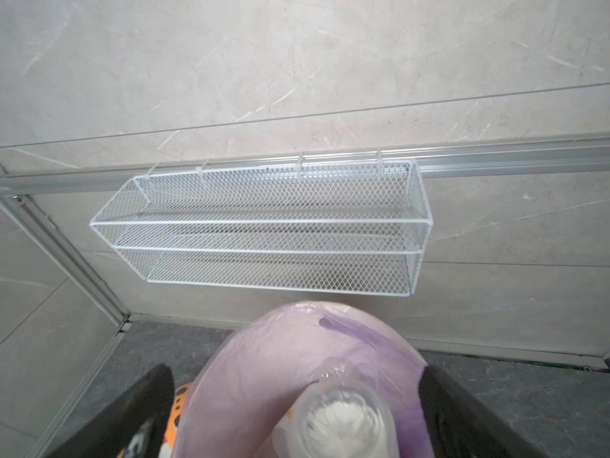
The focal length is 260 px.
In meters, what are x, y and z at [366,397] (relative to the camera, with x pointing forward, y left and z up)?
(0.343, -0.082, -0.210)

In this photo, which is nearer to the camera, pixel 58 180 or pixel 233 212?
pixel 233 212

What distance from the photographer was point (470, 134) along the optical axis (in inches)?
12.64

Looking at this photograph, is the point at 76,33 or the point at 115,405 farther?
the point at 76,33

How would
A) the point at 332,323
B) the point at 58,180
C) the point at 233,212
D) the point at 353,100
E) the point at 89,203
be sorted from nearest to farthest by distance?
the point at 353,100
the point at 332,323
the point at 233,212
the point at 58,180
the point at 89,203

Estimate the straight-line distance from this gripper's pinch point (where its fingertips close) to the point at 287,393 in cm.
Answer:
38.9

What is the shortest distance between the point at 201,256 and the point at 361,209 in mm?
280

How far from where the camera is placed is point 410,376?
292mm

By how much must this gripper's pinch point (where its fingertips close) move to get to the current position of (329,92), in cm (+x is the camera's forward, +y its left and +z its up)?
(22.1, -3.4, 20.7)

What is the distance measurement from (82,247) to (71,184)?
225 millimetres

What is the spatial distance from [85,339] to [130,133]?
1.951 ft

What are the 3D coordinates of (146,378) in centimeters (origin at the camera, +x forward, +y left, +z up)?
(8.2, 5.1, -4.6)

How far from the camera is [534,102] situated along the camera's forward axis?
29.2cm

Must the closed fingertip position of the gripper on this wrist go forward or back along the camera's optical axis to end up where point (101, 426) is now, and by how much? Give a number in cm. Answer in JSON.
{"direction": "back", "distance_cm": 3.2}

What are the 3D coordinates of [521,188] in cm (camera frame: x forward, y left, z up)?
(35.2, -29.0, 5.1)

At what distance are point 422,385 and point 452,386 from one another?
0.056 feet

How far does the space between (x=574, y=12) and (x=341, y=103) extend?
0.222m

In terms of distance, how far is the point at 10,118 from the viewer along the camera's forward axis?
412 mm

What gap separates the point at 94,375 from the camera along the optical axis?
0.625 metres

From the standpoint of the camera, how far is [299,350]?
15.29 inches

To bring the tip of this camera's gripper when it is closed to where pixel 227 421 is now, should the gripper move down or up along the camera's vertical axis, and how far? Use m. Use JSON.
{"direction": "down", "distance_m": 0.177}

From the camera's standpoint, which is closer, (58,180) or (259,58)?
(259,58)

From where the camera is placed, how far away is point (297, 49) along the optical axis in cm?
29.3

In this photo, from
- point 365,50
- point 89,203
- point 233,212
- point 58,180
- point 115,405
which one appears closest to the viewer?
point 115,405

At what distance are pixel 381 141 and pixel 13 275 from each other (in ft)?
2.542

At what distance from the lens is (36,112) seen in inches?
15.63

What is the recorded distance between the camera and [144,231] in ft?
1.239
